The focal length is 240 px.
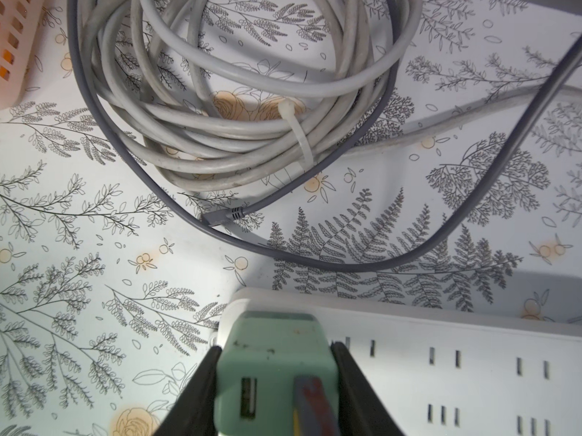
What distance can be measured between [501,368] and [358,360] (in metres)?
0.068

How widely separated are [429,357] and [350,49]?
0.157m

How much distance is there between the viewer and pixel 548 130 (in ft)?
0.566

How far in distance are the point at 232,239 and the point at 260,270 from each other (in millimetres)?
26

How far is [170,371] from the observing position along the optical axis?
146 mm

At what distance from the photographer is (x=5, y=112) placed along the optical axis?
0.513 ft

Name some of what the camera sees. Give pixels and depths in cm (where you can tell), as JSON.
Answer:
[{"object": "power strip", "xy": [449, 340], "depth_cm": 12.0}, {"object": "grey cable coil", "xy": [223, 125]}, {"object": "green charger", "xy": [272, 328]}]

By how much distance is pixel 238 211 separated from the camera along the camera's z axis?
0.503 ft

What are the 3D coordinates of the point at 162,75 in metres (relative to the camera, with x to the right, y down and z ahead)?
(-0.088, -0.090, 0.160)

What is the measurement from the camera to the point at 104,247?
151 mm

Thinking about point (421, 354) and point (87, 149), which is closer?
point (421, 354)

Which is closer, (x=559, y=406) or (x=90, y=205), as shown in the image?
(x=559, y=406)

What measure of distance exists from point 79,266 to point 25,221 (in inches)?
1.90

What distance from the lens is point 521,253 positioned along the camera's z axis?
16.3 centimetres

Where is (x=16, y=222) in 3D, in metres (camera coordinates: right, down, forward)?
(-0.184, 0.003, 0.150)

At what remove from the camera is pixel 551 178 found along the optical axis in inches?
6.66

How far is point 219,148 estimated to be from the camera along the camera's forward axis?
0.143 meters

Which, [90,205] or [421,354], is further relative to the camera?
[90,205]
